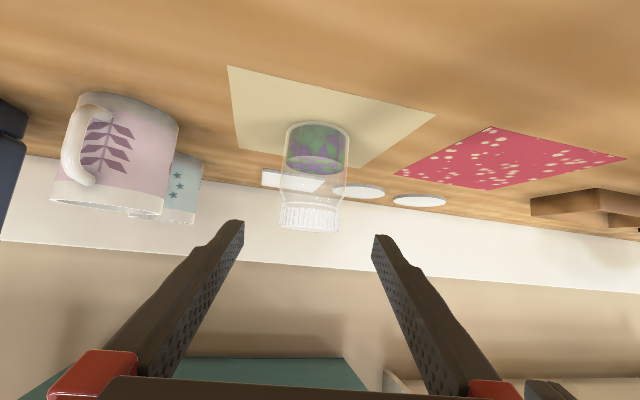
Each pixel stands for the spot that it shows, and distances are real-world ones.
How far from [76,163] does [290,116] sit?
6.37 inches

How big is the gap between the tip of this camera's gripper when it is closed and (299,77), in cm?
11.0

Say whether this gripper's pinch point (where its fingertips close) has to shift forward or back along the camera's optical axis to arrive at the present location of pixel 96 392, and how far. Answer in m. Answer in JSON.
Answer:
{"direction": "back", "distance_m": 0.110}

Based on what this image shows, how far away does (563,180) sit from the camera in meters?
0.331

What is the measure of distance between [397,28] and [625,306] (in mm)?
1151

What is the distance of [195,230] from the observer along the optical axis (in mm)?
503

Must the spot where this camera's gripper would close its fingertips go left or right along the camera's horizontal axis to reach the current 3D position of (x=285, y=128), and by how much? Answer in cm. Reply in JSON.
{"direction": "left", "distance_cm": 2.7}

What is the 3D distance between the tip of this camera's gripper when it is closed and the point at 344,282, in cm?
46.2

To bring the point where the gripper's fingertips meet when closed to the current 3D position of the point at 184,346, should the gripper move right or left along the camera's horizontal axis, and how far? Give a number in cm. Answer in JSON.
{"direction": "left", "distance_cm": 3.8}

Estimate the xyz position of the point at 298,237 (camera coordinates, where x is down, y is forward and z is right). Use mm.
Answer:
(78, 547, -45)

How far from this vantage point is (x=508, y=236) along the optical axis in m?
0.672

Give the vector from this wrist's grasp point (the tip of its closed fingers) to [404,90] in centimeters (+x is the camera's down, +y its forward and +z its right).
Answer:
(-10.1, 1.8, 6.5)

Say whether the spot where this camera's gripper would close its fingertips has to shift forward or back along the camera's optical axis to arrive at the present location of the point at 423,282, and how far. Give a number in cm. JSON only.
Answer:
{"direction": "back", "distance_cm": 4.9}

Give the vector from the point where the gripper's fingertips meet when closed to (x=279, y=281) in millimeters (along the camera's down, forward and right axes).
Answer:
(149, 397, -80)

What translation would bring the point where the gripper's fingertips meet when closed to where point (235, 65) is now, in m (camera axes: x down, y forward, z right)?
(-0.114, 0.009, -0.049)

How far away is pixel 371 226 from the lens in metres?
0.589

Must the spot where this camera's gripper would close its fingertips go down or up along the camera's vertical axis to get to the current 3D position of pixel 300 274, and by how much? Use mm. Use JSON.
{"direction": "down", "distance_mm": 138}

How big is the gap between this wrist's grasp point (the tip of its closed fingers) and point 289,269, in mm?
429

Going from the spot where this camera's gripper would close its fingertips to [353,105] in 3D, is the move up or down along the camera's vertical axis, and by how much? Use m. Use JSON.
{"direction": "up", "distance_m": 0.099}

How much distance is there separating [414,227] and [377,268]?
49.7 centimetres
